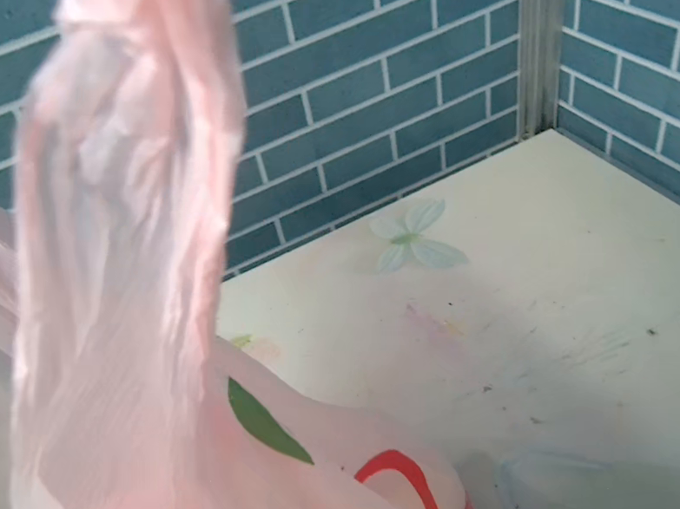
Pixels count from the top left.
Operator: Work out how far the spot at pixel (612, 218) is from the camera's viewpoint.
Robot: Somewhere near 574 mm.
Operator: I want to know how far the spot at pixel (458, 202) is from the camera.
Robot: Somewhere near 635 mm.
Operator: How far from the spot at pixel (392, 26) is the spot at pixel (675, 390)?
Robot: About 401 mm apart.
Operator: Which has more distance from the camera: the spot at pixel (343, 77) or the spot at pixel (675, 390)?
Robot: The spot at pixel (343, 77), I'd say.
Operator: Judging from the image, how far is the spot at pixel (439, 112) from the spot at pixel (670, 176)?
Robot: Close to 242 mm.
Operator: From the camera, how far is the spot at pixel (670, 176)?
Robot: Looks like 606 mm.
